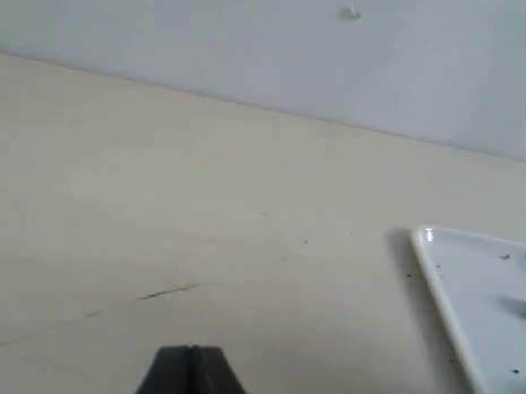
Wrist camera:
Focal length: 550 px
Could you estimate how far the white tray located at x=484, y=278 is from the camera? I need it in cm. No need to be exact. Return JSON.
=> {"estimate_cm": 49}
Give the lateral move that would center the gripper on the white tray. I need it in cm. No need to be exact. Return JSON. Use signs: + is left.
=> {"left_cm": -26}
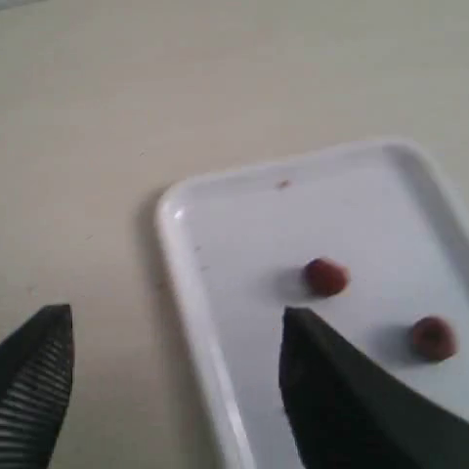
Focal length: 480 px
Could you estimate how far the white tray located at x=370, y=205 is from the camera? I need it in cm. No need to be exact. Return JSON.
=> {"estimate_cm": 34}
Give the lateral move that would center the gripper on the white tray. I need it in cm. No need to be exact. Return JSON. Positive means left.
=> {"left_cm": -14}
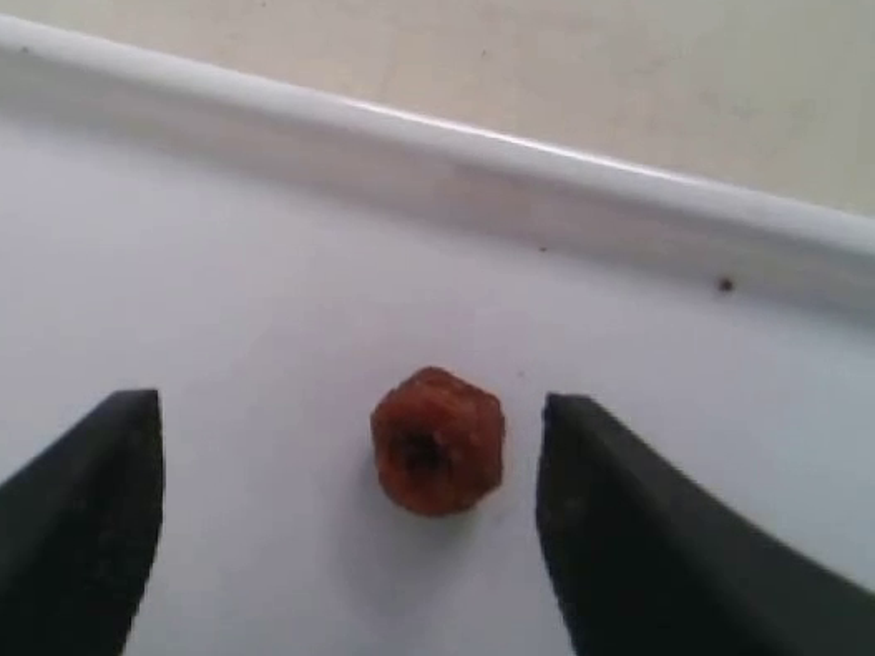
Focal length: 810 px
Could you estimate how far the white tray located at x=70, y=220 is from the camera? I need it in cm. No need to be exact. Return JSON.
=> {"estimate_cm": 18}
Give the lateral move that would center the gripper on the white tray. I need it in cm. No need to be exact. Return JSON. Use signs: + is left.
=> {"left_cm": 6}
